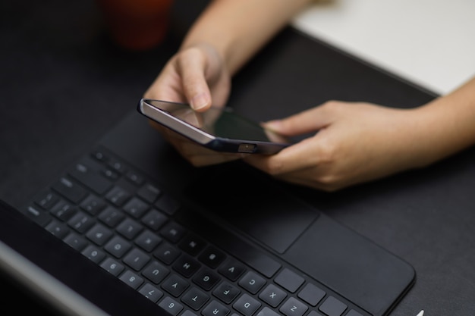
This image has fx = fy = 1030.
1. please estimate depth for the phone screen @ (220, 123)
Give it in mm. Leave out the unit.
804
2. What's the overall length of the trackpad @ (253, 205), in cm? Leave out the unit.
9.6
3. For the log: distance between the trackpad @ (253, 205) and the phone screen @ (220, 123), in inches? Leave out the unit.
3.0
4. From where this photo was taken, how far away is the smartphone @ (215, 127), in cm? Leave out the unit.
78.1
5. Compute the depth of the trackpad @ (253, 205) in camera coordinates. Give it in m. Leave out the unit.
0.831
